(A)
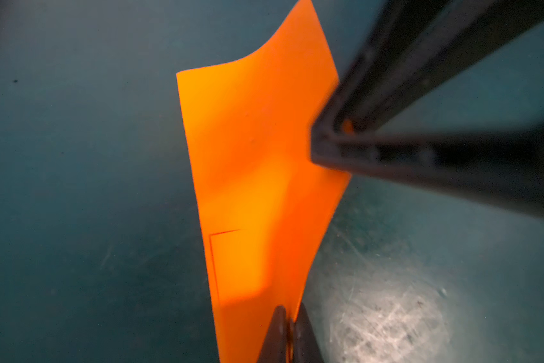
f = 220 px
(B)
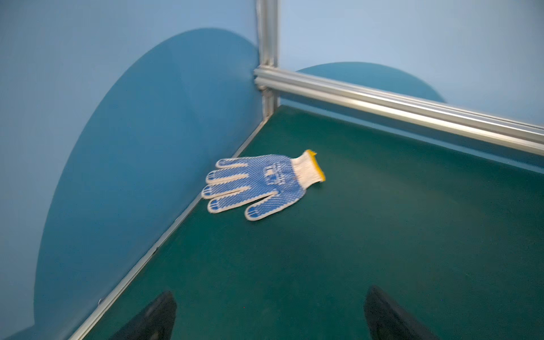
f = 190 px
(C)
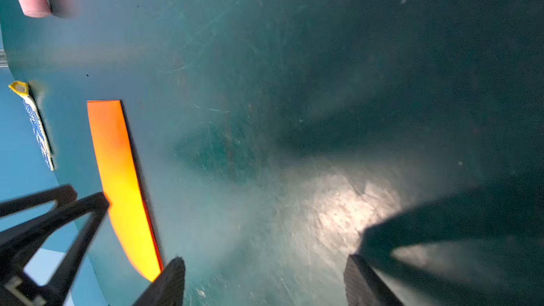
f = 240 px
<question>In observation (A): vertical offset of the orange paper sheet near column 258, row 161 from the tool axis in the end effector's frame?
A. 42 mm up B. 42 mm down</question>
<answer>A</answer>
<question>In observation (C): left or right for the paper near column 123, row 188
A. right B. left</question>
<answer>B</answer>
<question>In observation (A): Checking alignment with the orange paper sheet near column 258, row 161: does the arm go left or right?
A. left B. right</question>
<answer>A</answer>
